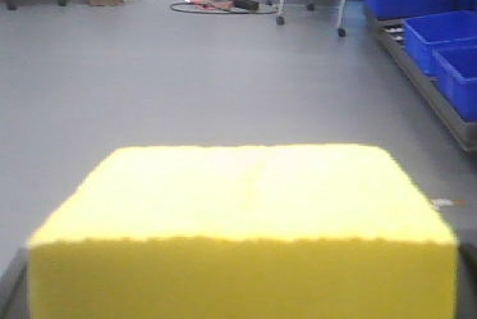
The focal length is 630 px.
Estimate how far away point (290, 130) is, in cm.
252.0
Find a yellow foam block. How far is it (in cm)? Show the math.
Pixel: (243, 281)
Edges: (30, 294), (455, 294)
Apparent span = 455 - 30 = 425 px
Real span: about 5.1 cm
Distance = focal length * real span / apparent span = 630 * 5.1 / 425 = 7.6 cm
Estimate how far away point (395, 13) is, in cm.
349.9
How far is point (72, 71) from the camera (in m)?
3.136
